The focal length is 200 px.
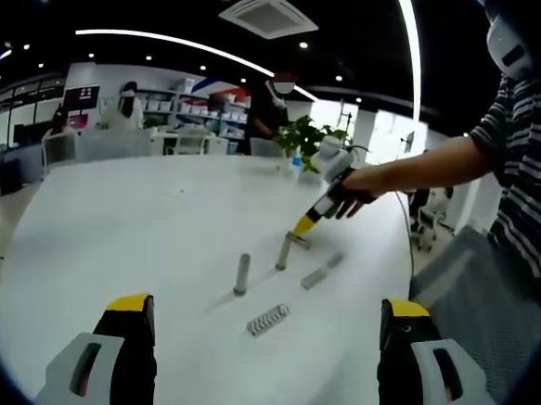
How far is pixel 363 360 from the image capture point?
0.143 m

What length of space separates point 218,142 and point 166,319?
334.0 cm

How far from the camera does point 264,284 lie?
0.829 ft

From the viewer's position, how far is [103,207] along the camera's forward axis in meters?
0.330

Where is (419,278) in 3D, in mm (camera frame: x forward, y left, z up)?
(288, -303, -151)

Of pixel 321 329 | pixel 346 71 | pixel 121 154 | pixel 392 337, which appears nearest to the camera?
pixel 392 337

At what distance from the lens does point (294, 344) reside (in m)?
0.166

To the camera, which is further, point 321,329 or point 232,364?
point 321,329

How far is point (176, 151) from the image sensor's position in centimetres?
267.5

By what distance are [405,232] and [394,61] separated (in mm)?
3727

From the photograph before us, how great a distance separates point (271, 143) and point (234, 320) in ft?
4.915

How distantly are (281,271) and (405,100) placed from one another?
204.68 inches

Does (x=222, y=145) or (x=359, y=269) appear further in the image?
(x=222, y=145)

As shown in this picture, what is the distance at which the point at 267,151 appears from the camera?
62.05 inches

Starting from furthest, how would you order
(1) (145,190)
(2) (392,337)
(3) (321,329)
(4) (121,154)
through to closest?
1. (4) (121,154)
2. (1) (145,190)
3. (3) (321,329)
4. (2) (392,337)

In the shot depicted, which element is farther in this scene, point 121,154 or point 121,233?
point 121,154

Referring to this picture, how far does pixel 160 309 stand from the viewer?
169 mm

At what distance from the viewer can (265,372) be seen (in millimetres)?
130

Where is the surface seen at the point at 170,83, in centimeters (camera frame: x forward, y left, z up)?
(396.9, 263.0, 314.6)

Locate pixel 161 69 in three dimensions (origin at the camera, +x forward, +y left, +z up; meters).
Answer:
(3.640, 2.815, 3.475)

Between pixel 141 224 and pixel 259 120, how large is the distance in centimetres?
142.8

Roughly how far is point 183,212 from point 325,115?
567.1 cm

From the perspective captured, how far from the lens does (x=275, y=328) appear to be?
7.23 inches
